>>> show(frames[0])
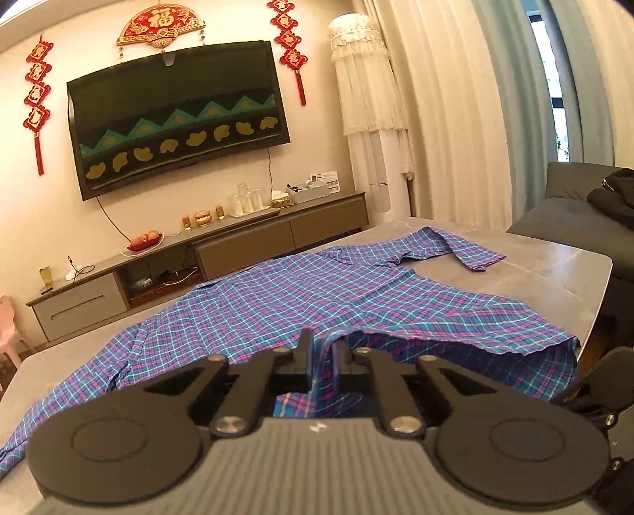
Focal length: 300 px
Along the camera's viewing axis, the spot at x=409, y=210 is 209 cm out.
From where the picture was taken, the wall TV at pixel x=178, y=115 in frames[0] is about 147 cm away.
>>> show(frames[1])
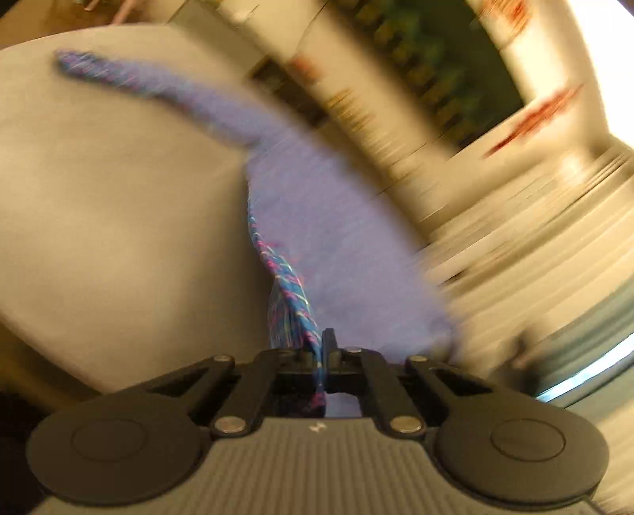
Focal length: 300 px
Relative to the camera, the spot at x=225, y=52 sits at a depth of 120 cm.
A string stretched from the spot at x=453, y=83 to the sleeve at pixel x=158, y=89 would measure 185 cm.
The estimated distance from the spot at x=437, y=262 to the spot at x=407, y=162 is 77 cm.
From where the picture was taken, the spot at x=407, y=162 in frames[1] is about 197 cm away.
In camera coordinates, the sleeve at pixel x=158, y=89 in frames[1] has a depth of 29 cm.
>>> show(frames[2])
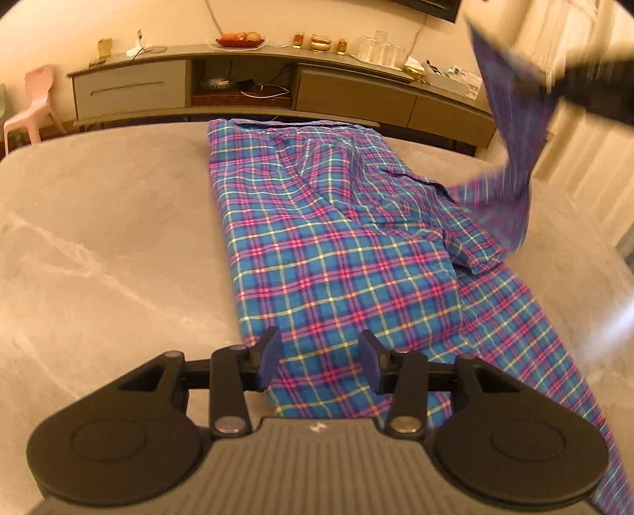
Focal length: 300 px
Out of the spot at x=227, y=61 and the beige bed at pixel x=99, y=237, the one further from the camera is the spot at x=227, y=61.
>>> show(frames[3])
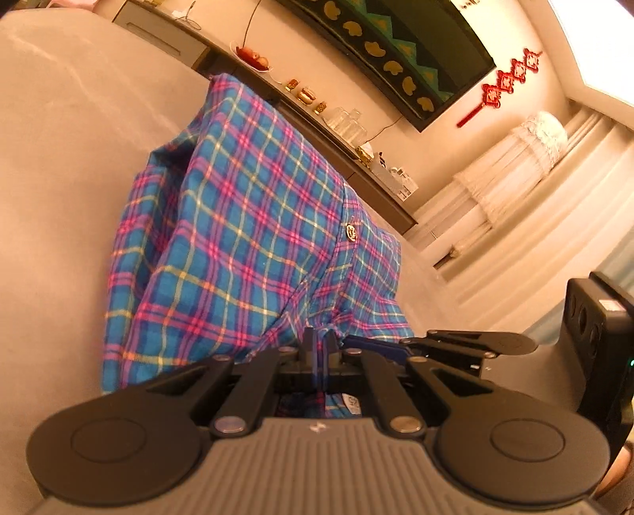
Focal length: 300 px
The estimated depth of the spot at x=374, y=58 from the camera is 143 cm.
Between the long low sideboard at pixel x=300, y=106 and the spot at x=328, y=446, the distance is 168 cm.
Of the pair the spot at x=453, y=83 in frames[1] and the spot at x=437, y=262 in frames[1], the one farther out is the spot at x=437, y=262 in frames[1].
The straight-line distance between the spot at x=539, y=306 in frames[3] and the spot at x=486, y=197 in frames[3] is 78 cm.
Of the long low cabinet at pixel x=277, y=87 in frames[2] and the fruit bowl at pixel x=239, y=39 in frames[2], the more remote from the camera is the long low cabinet.
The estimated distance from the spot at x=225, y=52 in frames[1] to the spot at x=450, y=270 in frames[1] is 209 cm.
